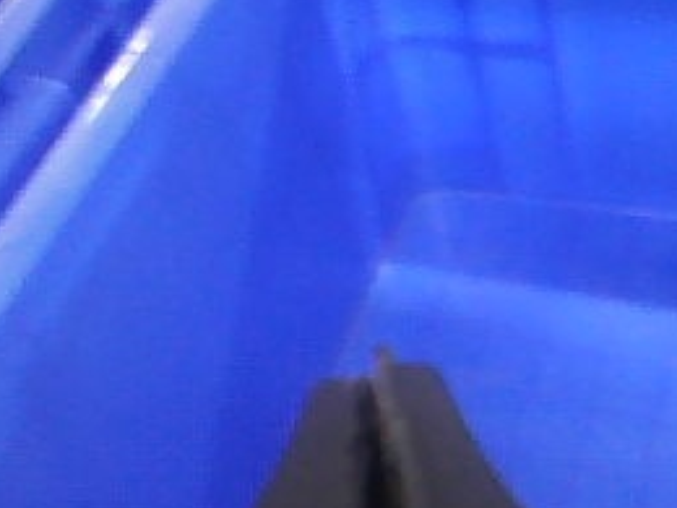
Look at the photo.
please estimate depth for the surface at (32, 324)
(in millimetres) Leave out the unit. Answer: 290
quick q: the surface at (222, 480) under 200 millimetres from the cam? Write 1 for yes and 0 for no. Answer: 0
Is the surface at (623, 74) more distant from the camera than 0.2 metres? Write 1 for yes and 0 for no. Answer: 1
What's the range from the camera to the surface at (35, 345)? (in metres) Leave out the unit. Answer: 0.292
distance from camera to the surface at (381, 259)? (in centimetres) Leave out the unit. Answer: 46.3
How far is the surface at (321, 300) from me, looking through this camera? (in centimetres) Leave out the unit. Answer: 42.3
